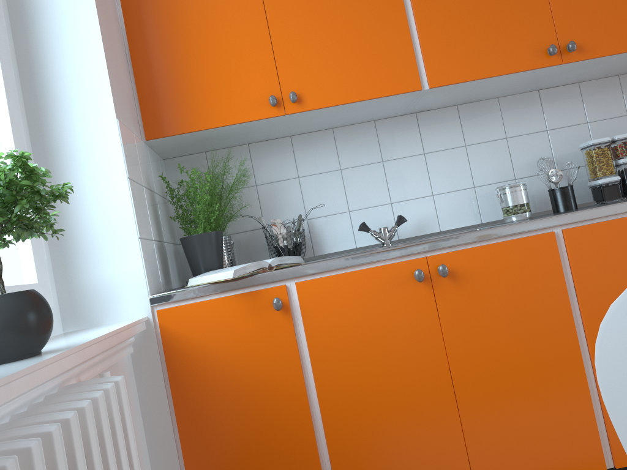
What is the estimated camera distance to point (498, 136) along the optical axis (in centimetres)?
239

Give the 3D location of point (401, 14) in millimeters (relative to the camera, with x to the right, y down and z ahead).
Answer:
(390, -804, 2033)

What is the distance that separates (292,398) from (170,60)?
4.17 ft

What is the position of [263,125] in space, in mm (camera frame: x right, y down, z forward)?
(-129, -399, 2083)

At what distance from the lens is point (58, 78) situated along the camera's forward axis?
1660mm

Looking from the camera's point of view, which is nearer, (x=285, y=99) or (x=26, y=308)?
(x=26, y=308)

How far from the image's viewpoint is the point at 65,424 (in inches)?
32.0

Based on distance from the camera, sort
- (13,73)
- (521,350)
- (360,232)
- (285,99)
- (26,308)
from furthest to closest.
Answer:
(360,232), (285,99), (521,350), (13,73), (26,308)

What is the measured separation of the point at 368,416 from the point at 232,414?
408 millimetres

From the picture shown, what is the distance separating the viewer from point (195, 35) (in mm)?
2000

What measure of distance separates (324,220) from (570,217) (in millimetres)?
979

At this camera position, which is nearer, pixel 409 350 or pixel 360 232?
pixel 409 350

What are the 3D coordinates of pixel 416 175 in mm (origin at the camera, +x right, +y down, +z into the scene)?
(518, -234, 2365)

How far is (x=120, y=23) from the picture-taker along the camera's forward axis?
6.58 ft

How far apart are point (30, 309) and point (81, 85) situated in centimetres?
90

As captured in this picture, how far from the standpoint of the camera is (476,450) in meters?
1.64

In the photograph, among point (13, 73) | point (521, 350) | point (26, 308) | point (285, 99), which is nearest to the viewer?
point (26, 308)

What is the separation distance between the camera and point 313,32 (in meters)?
2.02

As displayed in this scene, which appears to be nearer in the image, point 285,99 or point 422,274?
point 422,274

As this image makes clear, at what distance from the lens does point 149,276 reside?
1.67 m

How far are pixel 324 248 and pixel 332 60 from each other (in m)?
0.78

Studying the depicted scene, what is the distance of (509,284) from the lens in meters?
1.67

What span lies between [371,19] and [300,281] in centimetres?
105
